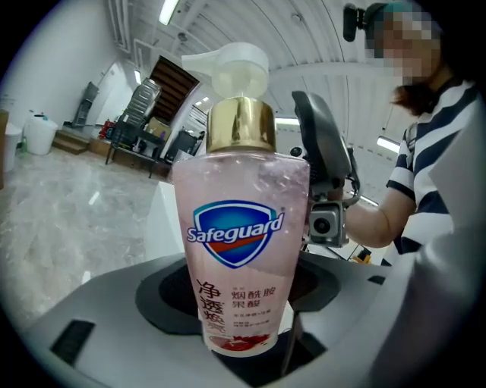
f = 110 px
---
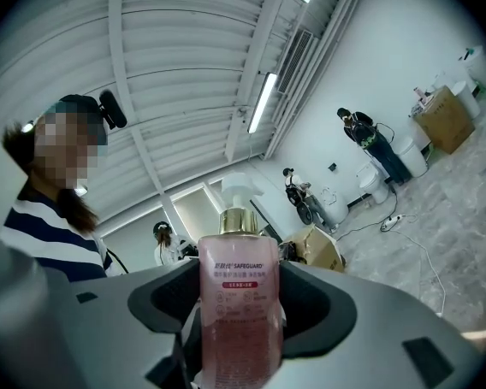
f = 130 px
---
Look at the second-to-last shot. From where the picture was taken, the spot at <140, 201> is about 1.21 m away.
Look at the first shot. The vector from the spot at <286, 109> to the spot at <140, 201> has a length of 3.28 m.
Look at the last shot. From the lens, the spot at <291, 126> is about 2.97 m away.
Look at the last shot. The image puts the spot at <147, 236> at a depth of 2.11 m.
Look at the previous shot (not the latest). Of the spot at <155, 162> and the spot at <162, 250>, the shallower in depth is the spot at <162, 250>.
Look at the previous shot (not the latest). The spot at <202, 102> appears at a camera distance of 2.85 m.
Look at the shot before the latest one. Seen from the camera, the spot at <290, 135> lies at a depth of 3.14 m.
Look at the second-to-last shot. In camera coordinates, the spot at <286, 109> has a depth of 2.20 m.
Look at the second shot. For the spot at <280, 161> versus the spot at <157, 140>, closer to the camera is the spot at <157, 140>.
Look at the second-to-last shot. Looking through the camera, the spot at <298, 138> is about 2.99 m away.
